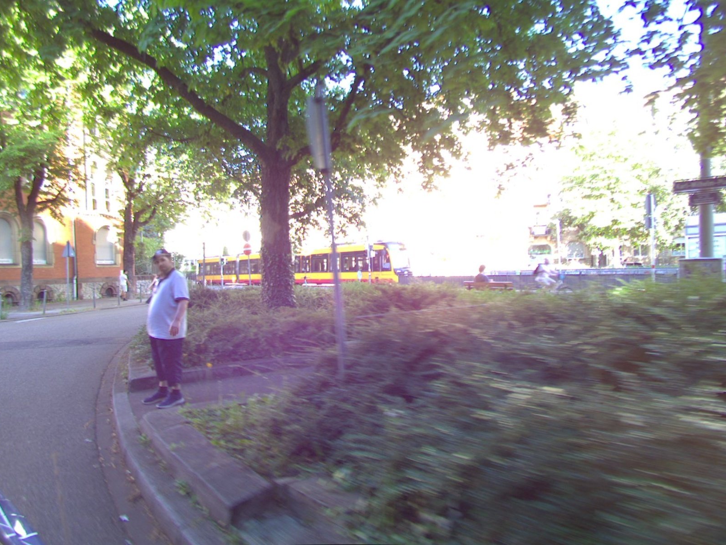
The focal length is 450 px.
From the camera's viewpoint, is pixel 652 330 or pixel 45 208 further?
pixel 45 208

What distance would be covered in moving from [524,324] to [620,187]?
125 ft

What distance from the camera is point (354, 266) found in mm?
35196

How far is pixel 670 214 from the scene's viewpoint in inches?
1314

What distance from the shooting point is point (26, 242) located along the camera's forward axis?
19.6 meters

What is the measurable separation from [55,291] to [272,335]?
2444cm

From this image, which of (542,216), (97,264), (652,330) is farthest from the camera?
(542,216)

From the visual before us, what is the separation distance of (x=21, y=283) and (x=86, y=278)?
7433mm

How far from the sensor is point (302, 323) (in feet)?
23.4

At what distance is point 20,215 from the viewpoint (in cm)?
1938

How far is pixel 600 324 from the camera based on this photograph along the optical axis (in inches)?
126

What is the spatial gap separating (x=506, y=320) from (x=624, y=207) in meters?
38.3

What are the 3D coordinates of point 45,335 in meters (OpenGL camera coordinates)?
(-8.51, -1.63, -11.89)

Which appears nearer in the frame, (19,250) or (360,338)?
(360,338)

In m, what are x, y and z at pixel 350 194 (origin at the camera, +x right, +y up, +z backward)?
(-0.49, 2.86, -17.16)

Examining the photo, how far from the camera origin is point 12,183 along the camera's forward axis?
16293mm

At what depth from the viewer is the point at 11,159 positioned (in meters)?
16.1

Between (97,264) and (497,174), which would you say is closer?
(497,174)

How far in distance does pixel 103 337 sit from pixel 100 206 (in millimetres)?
20705

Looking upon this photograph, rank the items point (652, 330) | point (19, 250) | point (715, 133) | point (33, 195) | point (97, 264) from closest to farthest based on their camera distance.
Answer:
point (652, 330), point (715, 133), point (33, 195), point (19, 250), point (97, 264)

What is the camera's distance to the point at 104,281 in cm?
2813

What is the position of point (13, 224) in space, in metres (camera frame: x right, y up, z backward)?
(-18.06, 2.41, -22.87)

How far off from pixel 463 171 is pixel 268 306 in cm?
468
